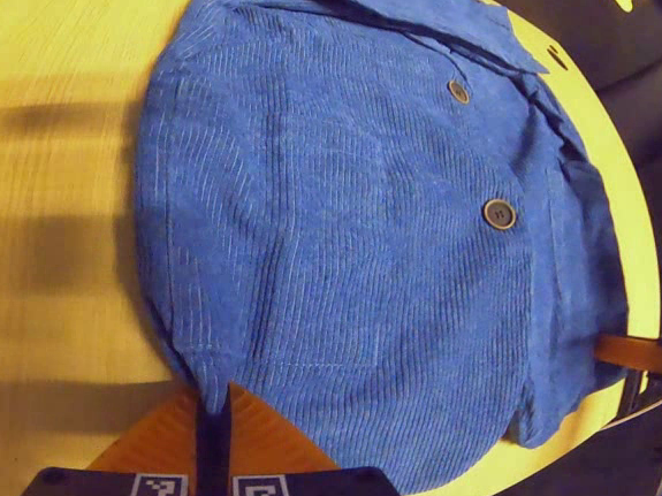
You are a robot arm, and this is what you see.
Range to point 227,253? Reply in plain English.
The camera is separated from point 227,253 by 150 mm.

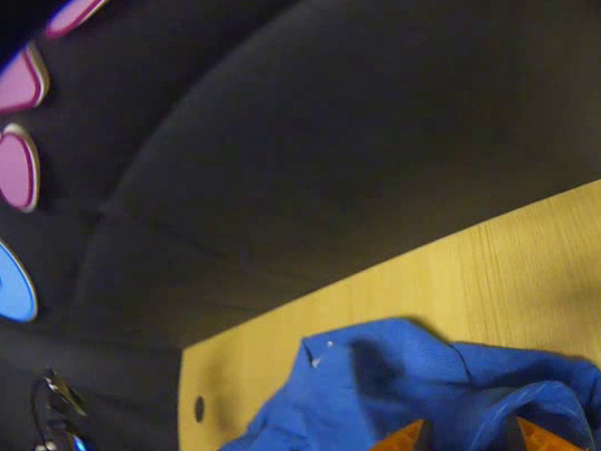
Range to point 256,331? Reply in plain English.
The camera is separated from point 256,331 by 487 mm.

